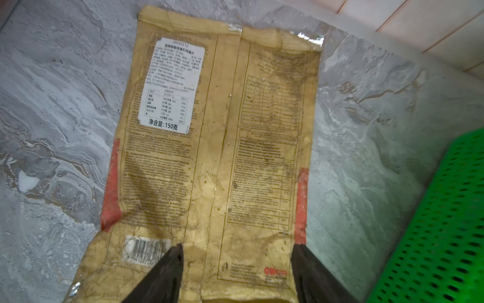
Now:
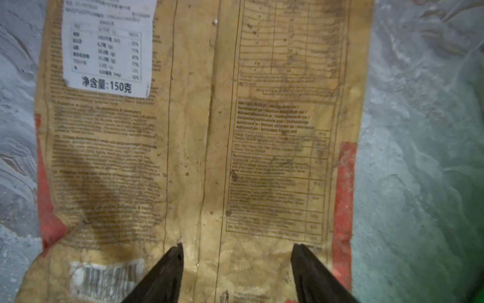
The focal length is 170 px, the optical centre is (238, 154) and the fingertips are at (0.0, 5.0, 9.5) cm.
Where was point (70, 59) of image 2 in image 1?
[144, 108]
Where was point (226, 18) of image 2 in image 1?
[236, 93]
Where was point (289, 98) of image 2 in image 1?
[270, 140]
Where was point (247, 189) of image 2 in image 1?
[243, 194]
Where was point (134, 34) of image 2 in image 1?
[184, 98]
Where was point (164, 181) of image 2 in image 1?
[190, 186]
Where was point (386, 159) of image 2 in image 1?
[328, 180]
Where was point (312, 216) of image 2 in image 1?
[283, 213]
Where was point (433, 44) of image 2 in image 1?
[352, 115]
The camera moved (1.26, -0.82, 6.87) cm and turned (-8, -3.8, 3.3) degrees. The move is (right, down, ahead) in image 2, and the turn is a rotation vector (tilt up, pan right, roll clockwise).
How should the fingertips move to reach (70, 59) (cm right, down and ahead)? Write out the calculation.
Match in image 1: (144, 108)
Lens distortion: small
Corrected for the turn = (144, 108) rotated by (8, 3.8, -3.3) degrees = (151, 89)
Parallax in x = 151 − 70 = 81 px
Pixels from centre = 151 − 238 = -87 px
Depth = (focal length × move right − pixels from centre × move ahead) ÷ parallax = (170 × 1.26 − (-87) × 6.87) ÷ 81 = (214.2 − (-597.69)) ÷ 81 = 811.89 ÷ 81 = 10.0 cm
Right of the camera ≈ -9.9 cm
Down from the camera ≈ -5.3 cm
Offset = (right, down, depth) − fingertips = (-9.9, -5.3, 10.0) − (0.0, 5.0, 9.5) = (-9.9, -10.3, 0.5) cm
Would the fingertips close on that exact spot? no
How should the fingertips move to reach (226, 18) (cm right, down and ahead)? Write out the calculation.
Match in image 1: (236, 93)
Lens distortion: small
Corrected for the turn = (236, 93) rotated by (8, 3.8, -3.3) degrees = (243, 64)
Parallax in y = 64 − 18 = 46 px
Pixels from centre = 64 − 154 = -90 px
Depth = (focal length × move down − pixels from centre × move ahead) ÷ parallax = (170 × (-0.82) − (-90) × 6.87) ÷ 46 = (-139.4 − (-618.3)) ÷ 46 = 478.9 ÷ 46 = 10.4 cm
Right of the camera ≈ -0.7 cm
Down from the camera ≈ -7.8 cm
Offset = (right, down, depth) − fingertips = (-0.7, -7.8, 10.4) − (0.0, 5.0, 9.5) = (-0.7, -12.8, 0.9) cm
Would the fingertips close on that exact spot? no
